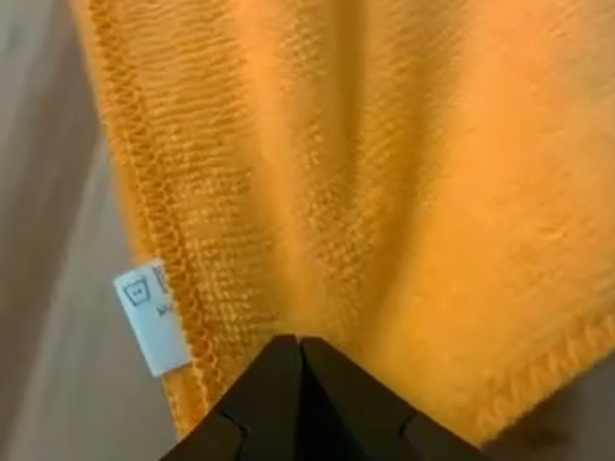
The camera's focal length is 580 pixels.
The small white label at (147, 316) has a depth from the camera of 10.9 centimetres.
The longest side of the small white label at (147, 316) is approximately 2.1 centimetres.
